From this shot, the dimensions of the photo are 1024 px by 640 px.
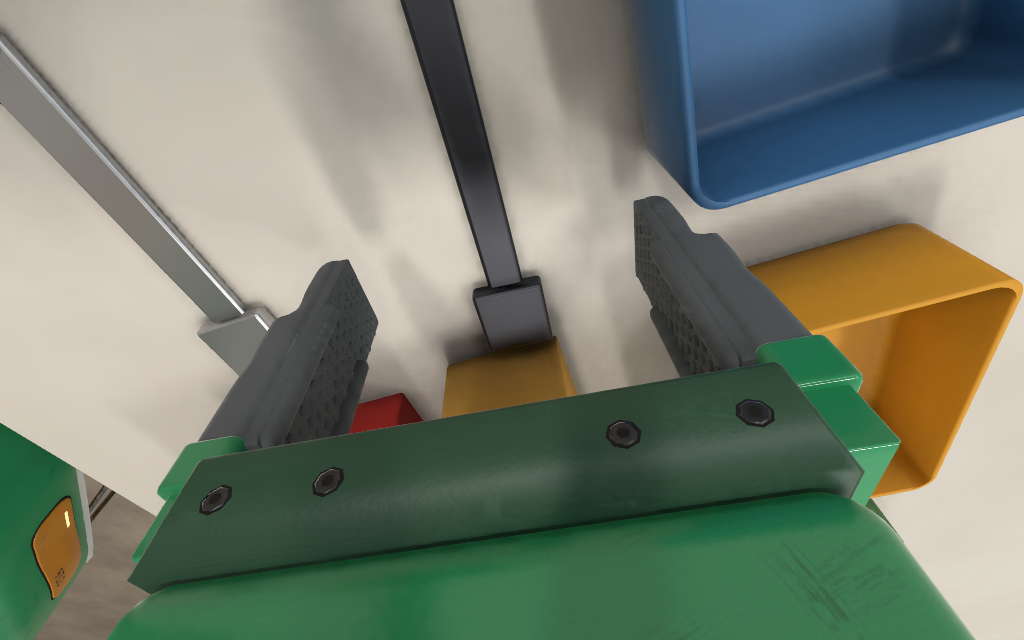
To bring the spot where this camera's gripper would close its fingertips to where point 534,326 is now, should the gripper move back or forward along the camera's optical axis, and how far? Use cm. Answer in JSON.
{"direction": "forward", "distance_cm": 5.5}

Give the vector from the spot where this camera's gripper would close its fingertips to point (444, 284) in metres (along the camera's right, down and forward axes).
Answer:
(-0.025, 0.003, 0.049)

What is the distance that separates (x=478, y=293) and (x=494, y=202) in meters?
0.043

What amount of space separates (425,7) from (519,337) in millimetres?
132

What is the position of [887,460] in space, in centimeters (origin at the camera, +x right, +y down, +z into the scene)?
(5.6, 2.1, 6.5)

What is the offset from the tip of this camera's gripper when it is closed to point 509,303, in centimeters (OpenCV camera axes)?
(0.4, 1.1, 4.6)

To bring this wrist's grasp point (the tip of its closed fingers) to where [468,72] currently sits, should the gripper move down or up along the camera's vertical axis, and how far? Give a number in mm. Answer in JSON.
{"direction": "up", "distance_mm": 64}

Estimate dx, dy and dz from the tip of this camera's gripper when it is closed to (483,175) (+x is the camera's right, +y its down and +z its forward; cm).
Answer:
(-0.5, -3.6, 1.5)

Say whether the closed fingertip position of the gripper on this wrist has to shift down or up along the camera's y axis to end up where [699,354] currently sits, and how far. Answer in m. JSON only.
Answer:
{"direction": "down", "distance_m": 0.027}

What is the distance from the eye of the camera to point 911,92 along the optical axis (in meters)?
0.141

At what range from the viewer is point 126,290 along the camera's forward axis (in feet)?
0.644

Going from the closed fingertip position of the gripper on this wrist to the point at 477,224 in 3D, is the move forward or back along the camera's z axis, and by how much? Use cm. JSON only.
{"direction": "forward", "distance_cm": 2.7}

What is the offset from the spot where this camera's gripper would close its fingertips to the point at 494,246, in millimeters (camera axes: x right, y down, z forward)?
(-2, -12, 34)

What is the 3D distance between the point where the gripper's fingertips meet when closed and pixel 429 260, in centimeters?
5.2

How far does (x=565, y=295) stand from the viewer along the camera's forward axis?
20.8cm

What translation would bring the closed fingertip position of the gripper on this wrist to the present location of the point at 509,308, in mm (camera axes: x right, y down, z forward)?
(4, 14, 47)

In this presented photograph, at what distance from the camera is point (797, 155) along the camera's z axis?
0.440 ft

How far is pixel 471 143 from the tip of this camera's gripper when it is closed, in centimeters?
4.7

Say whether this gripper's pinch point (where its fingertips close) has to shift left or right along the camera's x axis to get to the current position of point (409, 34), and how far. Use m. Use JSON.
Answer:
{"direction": "left", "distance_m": 0.028}
